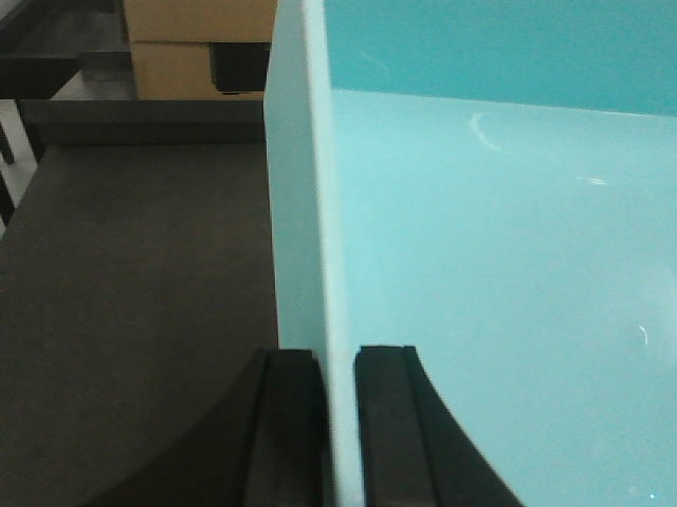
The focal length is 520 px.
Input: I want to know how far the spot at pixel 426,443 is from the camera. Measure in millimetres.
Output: roughly 77 millimetres
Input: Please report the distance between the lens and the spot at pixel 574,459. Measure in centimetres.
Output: roughly 20.6 centimetres
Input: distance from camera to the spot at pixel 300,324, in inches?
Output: roughly 5.7 inches
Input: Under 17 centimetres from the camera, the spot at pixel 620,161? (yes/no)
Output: no
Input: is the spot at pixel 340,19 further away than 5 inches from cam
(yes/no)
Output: yes
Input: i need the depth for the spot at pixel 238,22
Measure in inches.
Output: roughly 33.3 inches
